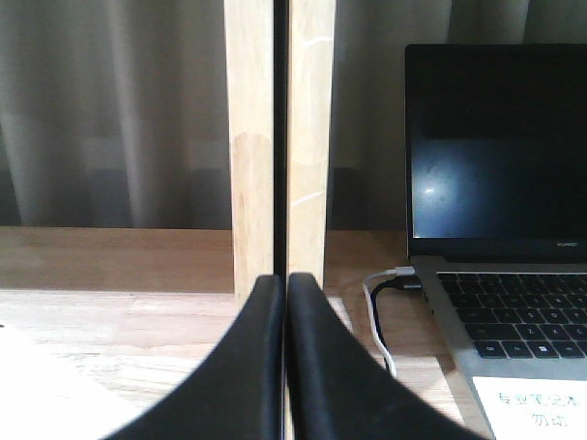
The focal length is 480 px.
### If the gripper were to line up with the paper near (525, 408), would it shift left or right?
right

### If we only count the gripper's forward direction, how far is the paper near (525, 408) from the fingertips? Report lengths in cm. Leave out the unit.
12.7

